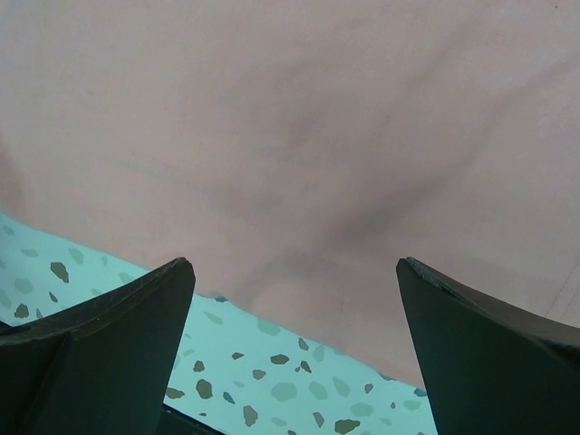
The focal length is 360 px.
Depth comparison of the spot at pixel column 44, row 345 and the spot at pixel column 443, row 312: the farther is the spot at pixel column 443, row 312.
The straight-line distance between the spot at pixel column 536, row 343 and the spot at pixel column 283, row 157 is 16.2 cm.
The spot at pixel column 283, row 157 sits 20.5 cm from the camera.
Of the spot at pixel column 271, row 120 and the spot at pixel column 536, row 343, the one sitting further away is the spot at pixel column 271, row 120.
